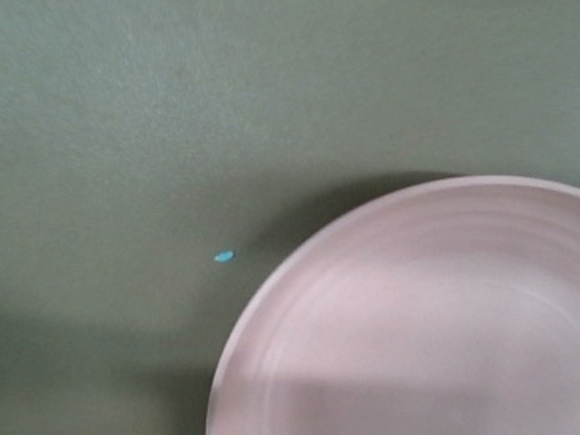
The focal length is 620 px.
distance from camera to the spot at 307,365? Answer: 237 mm
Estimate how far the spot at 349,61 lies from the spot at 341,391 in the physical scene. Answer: 125 mm
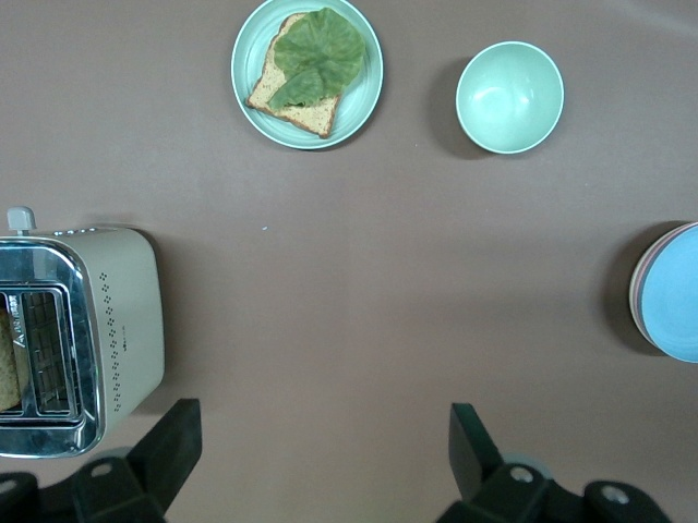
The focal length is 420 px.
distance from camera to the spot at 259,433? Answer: 655 mm
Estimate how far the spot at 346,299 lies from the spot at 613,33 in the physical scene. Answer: 512 mm
